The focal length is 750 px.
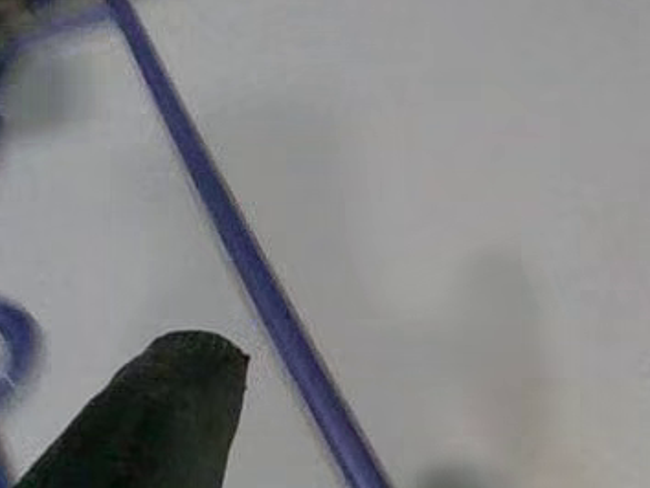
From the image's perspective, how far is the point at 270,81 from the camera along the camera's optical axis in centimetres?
26.4

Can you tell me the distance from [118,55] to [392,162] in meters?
0.12

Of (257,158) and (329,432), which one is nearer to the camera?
(329,432)

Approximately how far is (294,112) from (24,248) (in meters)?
0.09

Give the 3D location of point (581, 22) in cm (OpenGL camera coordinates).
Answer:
(9.5, 8.2, -27.1)

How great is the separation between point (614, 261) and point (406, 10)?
13.8 centimetres

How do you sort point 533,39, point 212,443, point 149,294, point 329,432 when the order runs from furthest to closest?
point 533,39 > point 149,294 > point 329,432 > point 212,443

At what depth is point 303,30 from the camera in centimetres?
28.2

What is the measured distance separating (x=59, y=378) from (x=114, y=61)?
0.13m

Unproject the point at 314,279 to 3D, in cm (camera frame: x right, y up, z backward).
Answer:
(-0.3, -1.0, -20.4)

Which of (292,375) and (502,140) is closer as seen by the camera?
(292,375)

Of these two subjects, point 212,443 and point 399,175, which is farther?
point 399,175

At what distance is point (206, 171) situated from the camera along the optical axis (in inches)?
9.31

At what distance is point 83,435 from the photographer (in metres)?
0.08

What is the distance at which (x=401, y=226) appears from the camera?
0.21 metres

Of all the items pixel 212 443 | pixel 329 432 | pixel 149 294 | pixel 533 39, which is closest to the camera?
pixel 212 443

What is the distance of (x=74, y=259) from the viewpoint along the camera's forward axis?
0.718 ft

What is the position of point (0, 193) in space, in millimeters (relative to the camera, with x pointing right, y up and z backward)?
(-99, 15, -240)

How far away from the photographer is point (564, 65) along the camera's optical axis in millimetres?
255

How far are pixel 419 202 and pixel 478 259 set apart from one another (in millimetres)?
27

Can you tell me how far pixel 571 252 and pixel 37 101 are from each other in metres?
0.19

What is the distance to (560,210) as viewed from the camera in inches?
8.30

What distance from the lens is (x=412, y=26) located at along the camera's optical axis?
0.912 feet
